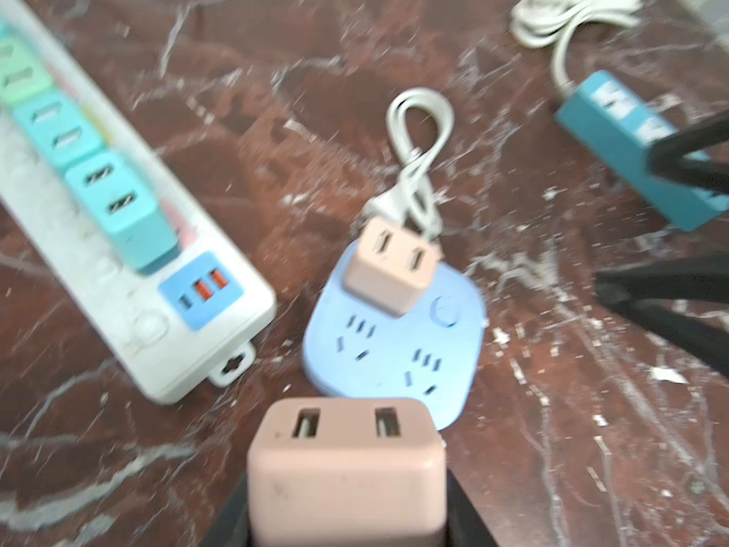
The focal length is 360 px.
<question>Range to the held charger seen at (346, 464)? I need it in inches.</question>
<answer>2.6 in or so.</answer>
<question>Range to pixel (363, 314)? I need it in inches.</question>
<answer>8.2 in or so.</answer>
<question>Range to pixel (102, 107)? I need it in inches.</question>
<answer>9.1 in or so.</answer>
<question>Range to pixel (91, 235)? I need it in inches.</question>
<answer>7.7 in or so.</answer>
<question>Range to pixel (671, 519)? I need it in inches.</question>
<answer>9.1 in or so.</answer>
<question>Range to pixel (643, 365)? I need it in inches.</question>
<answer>10.7 in or so.</answer>
